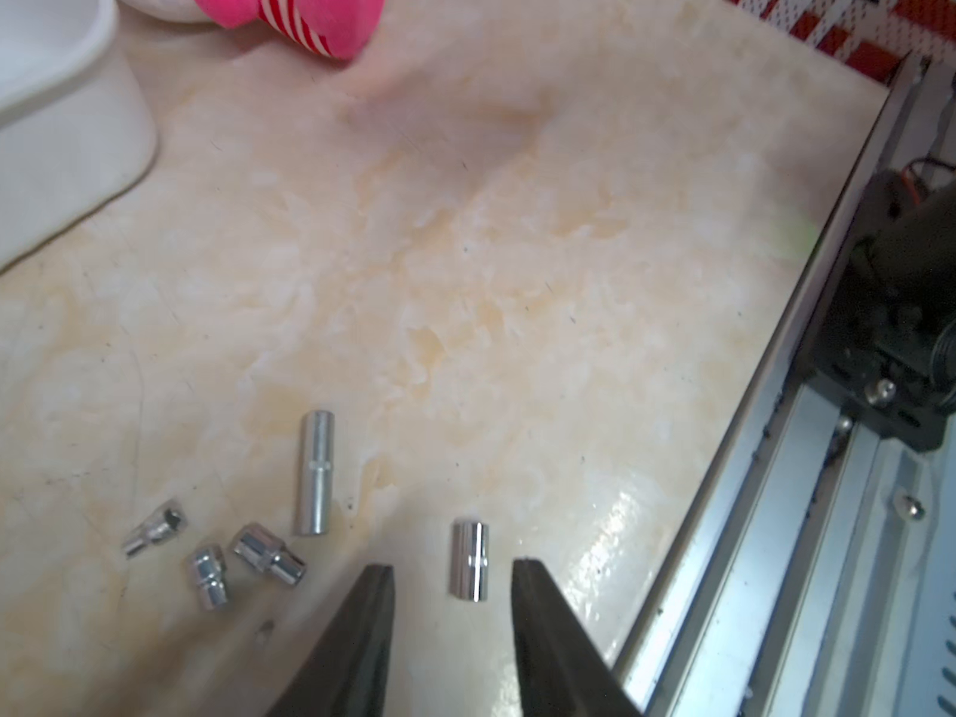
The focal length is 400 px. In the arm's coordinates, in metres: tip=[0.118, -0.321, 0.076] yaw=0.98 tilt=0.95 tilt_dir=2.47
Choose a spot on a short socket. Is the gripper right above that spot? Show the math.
Short socket: at (469, 562)
Spot straight below the gripper: (429, 579)
Gap right in the picture ≈ 0.016 m
Gap up in the picture ≈ 0.006 m
Picture right, in the arm's axes = (cos(yaw), sin(yaw)) = (cos(0.98), sin(0.98)) = (0.557, 0.830)
Picture up, in the arm's axes = (-sin(yaw), cos(yaw)) = (-0.830, 0.557)
Move = gap right × picture right + gap up × picture up = 0.016 × (0.557, 0.830) + 0.006 × (-0.830, 0.557) = (0.004, 0.017) m
Goal = tip + move = (0.118, -0.321) + (0.004, 0.017) = (0.122, -0.304) m
Length of the move = √(0.004² + 0.017²) = 0.017 m
Lined up (within 0.02 m)? 0.017 < 0.02, so yes
